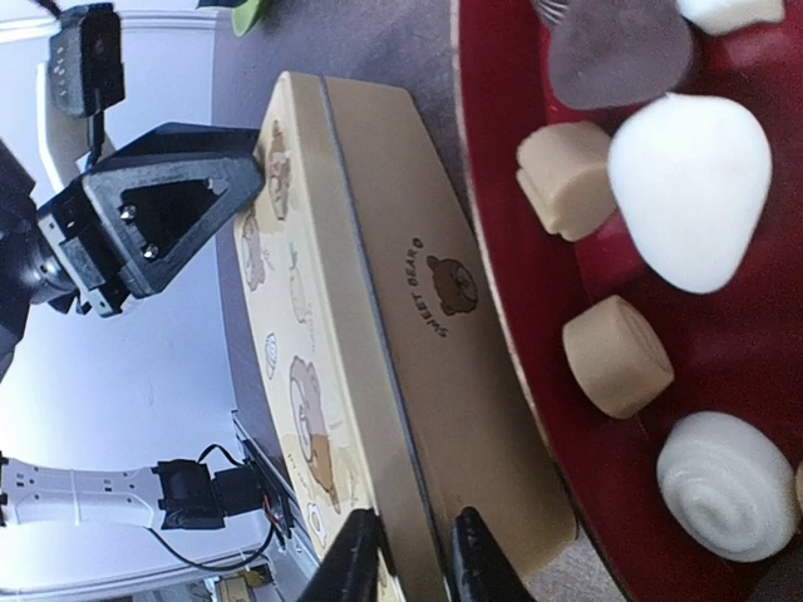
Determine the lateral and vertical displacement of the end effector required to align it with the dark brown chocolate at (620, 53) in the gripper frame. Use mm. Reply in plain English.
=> The gripper should go 40 mm to the right and 104 mm up.
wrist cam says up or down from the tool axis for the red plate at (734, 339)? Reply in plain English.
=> Up, in the camera frame.
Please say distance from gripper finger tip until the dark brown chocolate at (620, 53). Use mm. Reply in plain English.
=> Estimated at 112 mm.
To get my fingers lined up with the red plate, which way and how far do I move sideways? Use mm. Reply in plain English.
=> Maybe 66 mm to the right.
